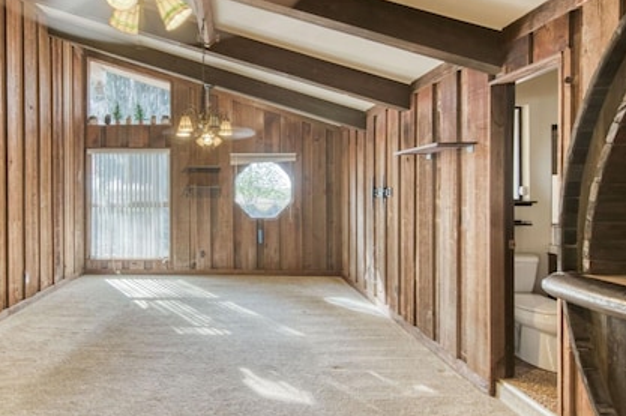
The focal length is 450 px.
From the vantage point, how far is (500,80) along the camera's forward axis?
273cm

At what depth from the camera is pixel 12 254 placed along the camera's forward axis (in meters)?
4.46

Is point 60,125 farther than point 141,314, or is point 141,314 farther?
point 60,125

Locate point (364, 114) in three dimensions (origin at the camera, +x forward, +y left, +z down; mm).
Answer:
(5664, -620, -1173)

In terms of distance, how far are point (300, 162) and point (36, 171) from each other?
3.51 metres

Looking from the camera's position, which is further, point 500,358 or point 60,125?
point 60,125

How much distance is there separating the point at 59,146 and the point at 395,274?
4531 millimetres

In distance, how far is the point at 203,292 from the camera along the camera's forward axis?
5.45 m

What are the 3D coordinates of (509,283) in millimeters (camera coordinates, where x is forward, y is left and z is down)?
(2869, -1183, 450)

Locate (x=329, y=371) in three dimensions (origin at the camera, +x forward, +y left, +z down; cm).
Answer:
(310, -10, 110)

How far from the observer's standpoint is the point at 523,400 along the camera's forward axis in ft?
8.53

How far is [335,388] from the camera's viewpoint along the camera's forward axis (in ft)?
9.36

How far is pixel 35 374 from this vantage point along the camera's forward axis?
290 cm

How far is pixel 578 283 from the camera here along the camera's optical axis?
112cm

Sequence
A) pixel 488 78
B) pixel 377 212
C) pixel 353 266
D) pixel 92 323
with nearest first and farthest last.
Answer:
pixel 488 78, pixel 92 323, pixel 377 212, pixel 353 266

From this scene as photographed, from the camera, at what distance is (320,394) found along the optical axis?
2.76 metres

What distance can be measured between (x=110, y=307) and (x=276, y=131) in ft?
11.1

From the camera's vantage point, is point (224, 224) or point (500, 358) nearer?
point (500, 358)

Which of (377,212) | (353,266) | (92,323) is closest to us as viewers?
(92,323)

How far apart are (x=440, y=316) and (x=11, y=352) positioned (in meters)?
3.29

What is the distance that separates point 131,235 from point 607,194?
6504 millimetres

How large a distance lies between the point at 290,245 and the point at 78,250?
3102 mm

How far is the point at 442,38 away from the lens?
8.66 ft
